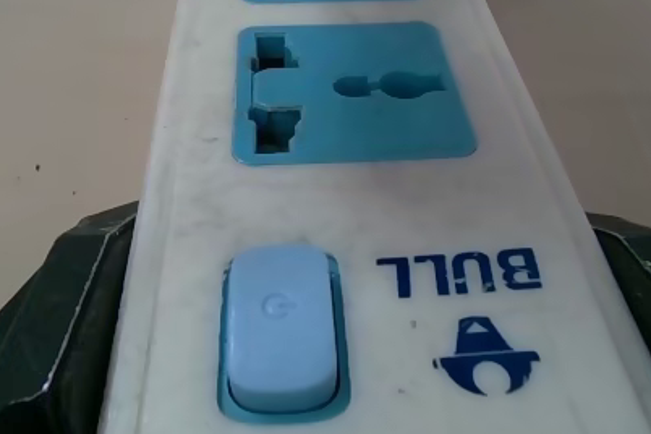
gripper opening for the light blue switch ... 0.4 inches
the light blue switch len ... 0.7 inches
the power strip depth ... 3.0 inches
